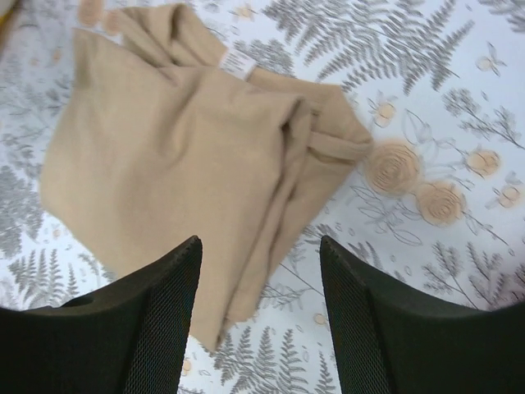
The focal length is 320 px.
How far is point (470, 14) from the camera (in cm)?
21.6
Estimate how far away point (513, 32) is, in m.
0.208
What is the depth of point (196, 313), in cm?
26.8
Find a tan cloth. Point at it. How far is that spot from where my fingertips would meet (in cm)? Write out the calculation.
Where the fingertips would meet: pixel (259, 242), depth ≈ 14.9 cm
Tan cloth: pixel (168, 152), depth ≈ 26.6 cm
Ahead = object depth - fingertip depth = 26.6 - 14.9 = 11.7 cm
Right of the fingertips ≈ -7.6 cm
Down from the fingertips ≈ -5.9 cm
Straight-line distance = sqrt(ahead^2 + right^2 + down^2) = sqrt(11.7^2 + (-7.6)^2 + (-5.9)^2) = 15.1 cm
